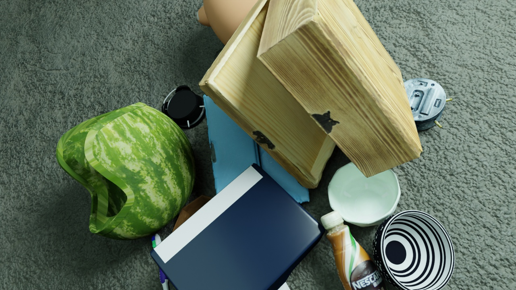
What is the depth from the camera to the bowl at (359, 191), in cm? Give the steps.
Edges: (328, 194), (400, 194)
True size across the view ≈ 12.4 cm
Size in the image = 400 − 328 = 72 px
Focal length ≈ 370 px
Distance from the camera = focal length × true size / size in the image = 370 × 12.4 / 72 = 63.7 cm
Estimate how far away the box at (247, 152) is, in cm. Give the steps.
Edges: (203, 99), (309, 199)
True size across the view ≈ 27.3 cm
Size in the image = √((309 − 203)² + (199 − 99)²) = 146 px
Distance from the camera = focal length × true size / size in the image = 370 × 27.3 / 146 = 69.2 cm
